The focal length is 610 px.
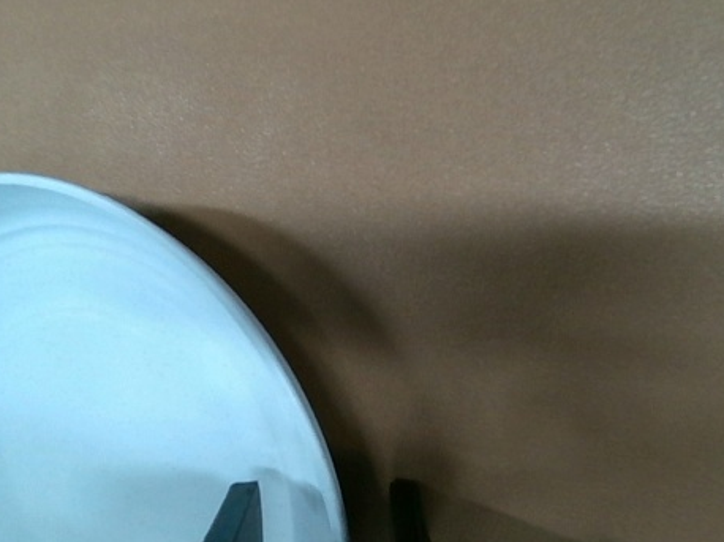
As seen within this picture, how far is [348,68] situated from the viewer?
0.149m

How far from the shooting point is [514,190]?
0.444 ft

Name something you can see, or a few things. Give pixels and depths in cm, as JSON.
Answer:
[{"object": "blue plate", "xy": [59, 386], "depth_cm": 19.5}]

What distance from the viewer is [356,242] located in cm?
15.2

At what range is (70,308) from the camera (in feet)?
0.619

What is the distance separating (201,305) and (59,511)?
9.6cm

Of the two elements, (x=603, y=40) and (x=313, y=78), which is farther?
(x=313, y=78)

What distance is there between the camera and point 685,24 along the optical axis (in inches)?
4.72

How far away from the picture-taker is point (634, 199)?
12.5cm

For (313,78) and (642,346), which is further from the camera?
(313,78)

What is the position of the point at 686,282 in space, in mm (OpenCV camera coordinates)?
(66, 2, 123)

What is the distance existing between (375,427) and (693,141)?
0.096 meters

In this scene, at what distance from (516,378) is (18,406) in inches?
6.53

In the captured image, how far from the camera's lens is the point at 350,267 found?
15.4 centimetres

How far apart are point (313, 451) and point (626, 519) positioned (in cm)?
7.1

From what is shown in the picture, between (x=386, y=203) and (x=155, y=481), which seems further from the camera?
(x=155, y=481)

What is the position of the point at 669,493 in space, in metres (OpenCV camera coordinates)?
(0.065, 0.047, 0.126)

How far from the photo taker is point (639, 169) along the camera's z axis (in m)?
0.125
